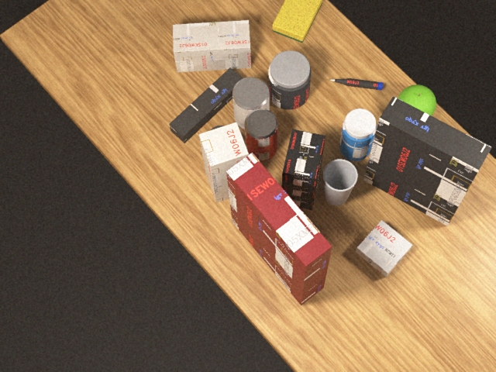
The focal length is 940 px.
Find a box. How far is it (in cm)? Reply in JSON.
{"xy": [384, 248], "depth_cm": 183.8}
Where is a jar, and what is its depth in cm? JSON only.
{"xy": [289, 80], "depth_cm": 188.1}
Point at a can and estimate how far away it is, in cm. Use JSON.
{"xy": [261, 134], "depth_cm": 183.0}
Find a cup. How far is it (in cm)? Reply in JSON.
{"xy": [339, 180], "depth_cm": 189.3}
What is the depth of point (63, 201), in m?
2.896
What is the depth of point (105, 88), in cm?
201.0
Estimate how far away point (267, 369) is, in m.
2.697
